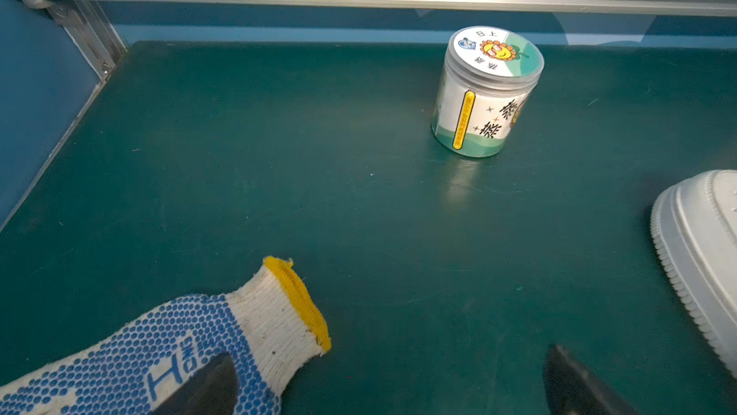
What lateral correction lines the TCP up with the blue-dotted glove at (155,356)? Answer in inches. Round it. Left by 6in
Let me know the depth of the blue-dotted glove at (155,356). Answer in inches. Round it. About 7in
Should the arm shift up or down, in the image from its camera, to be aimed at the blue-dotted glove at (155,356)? Down
